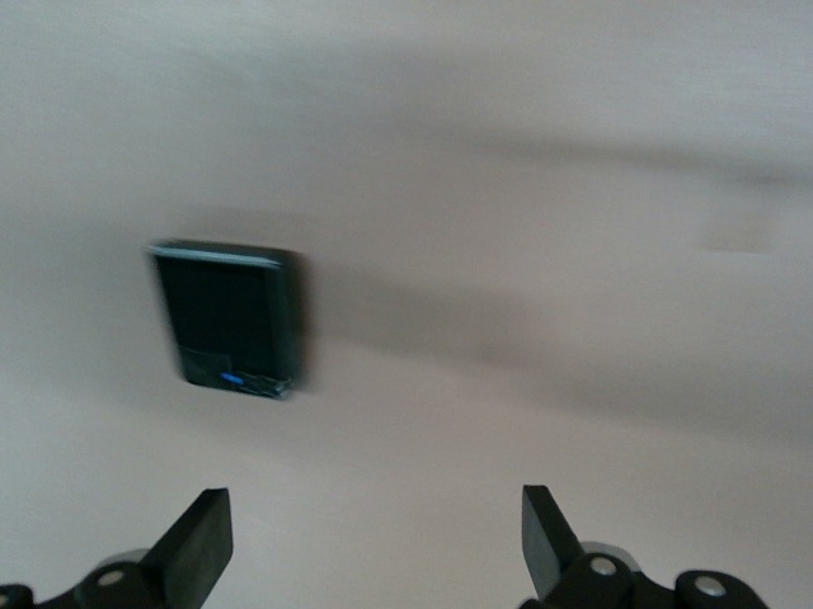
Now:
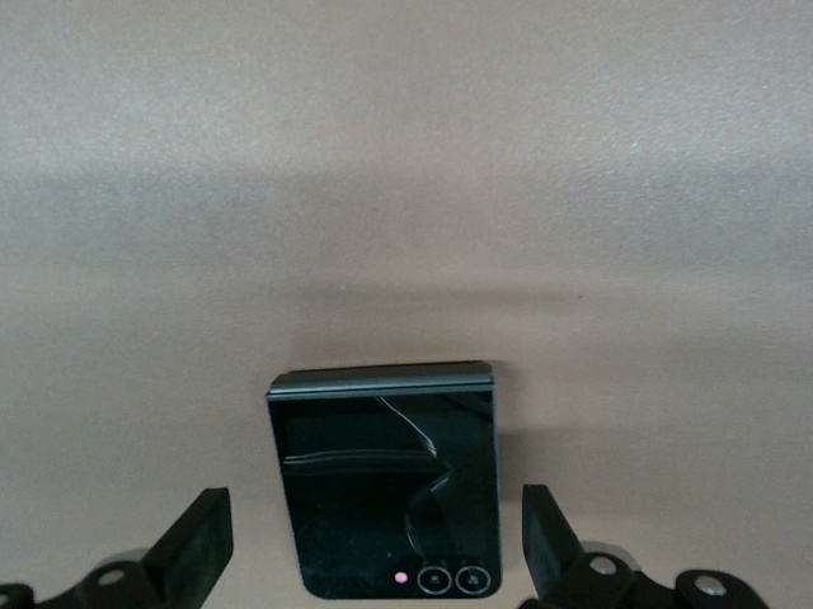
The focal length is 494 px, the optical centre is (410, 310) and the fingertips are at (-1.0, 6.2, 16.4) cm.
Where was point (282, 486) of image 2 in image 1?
[167, 312]
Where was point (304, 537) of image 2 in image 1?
[179, 344]
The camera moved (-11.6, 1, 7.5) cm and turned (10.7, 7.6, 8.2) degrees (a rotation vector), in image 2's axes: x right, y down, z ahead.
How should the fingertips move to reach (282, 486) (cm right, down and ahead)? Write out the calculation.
Match in image 1: (167, 312)
Lens distortion: small
With the camera's turn undone = (167, 312) rotated by (-10.7, -7.6, -8.2) degrees = (82, 453)
Parallax in x = 82 − 282 = -200 px
Pixels from centre = 82 − 410 = -328 px
Depth = (focal length × move right − pixels from centre × move ahead) / parallax = (494 × (-11.6) − (-328) × 7.5) / (-200) = (-5730.4 − (-2460)) / (-200) = -3270.4 / (-200) = 16.4 cm
Right of the camera = (x − centre x) × depth / focal length = (282 − 410) × 16.4 / 494 = -4.2 cm
Down from the camera = (y − centre y) × depth / focal length = (486 − 310) × 16.4 / 494 = 5.8 cm
From the fingertips = (right, down, depth) − fingertips = (-4.2, 5.8, 16.4) − (-1.0, 6.2, 16.4) = (-3.2, -0.4, 0.0) cm
Would closing now pinch that exact spot? maybe
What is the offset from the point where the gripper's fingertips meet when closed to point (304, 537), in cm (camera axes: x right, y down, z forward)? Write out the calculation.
Match in image 1: (179, 344)
Lens distortion: small
With the camera's turn undone = (179, 344) rotated by (-10.7, -7.6, -8.2) degrees = (97, 487)
Parallax in x = 97 − 304 = -207 px
Pixels from centre = 97 − 410 = -313 px
Depth = (focal length × move right − pixels from centre × move ahead) / parallax = (494 × (-11.6) − (-313) × 7.5) / (-207) = (-5730.4 − (-2347.5)) / (-207) = -3382.9 / (-207) = 16.3 cm
Right of the camera = (x − centre x) × depth / focal length = (304 − 410) × 16.3 / 494 = -3.5 cm
Down from the camera = (y − centre y) × depth / focal length = (537 − 310) × 16.3 / 494 = 7.5 cm
From the fingertips = (right, down, depth) − fingertips = (-3.5, 7.5, 16.3) − (-1.0, 6.2, 16.4) = (-2.5, 1.3, -0.1) cm
Would closing now pinch that exact spot? maybe
